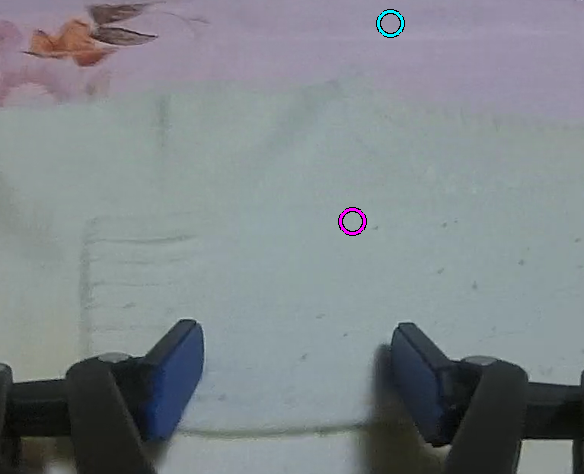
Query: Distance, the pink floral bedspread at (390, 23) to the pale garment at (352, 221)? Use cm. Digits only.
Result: 19.1
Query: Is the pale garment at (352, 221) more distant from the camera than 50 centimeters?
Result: no
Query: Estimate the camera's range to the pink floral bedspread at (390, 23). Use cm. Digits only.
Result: 33.9
